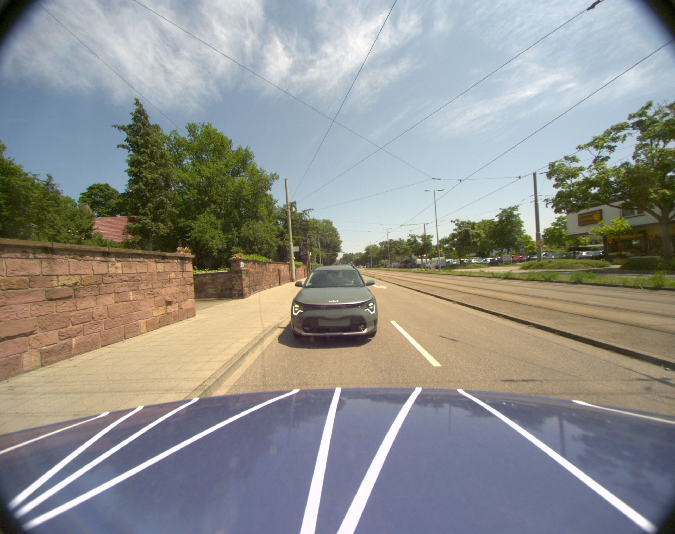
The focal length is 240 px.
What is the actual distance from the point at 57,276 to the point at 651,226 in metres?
37.9

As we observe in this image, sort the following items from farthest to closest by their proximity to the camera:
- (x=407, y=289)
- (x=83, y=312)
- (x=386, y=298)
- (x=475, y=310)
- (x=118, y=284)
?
(x=407, y=289) > (x=386, y=298) > (x=475, y=310) > (x=118, y=284) > (x=83, y=312)

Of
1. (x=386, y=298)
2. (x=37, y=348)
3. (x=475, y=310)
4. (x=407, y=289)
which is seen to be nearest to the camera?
(x=37, y=348)

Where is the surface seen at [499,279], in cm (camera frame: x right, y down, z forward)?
(1117, 66, 1643)

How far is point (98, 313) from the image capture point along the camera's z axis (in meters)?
4.58

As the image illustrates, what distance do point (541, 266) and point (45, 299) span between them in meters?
33.3

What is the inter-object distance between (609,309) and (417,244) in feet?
191

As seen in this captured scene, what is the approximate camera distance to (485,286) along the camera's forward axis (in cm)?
1392

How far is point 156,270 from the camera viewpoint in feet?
20.0

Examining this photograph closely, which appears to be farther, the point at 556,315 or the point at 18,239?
the point at 18,239

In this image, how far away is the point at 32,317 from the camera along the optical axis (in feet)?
11.9

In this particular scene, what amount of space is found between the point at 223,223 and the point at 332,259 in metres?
49.8

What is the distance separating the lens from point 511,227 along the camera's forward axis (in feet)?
125

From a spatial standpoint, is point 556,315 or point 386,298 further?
point 386,298

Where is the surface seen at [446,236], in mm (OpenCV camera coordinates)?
(21600, -6548, 47414)

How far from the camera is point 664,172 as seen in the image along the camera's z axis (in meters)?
16.0

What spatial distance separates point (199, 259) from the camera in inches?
1692

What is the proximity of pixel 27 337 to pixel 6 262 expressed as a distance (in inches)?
44.0

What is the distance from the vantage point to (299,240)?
123ft

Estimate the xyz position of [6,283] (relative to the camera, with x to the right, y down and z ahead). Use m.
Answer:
(-4.67, 0.19, 3.33)

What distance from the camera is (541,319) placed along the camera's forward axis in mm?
6270

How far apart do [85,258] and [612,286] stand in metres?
16.9

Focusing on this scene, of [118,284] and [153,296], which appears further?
[153,296]
